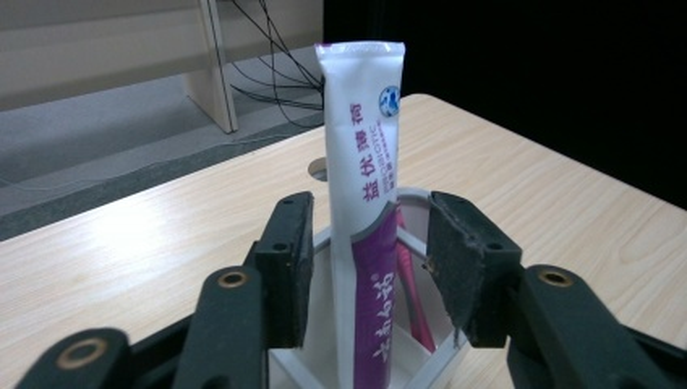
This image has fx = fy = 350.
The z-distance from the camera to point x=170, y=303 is 0.264 m.
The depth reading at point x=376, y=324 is 0.163 m.
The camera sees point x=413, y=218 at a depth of 0.194 m.
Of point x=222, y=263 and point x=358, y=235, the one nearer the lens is point x=358, y=235.
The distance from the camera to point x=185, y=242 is 0.312 m.
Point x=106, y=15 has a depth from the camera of 1.152 m.
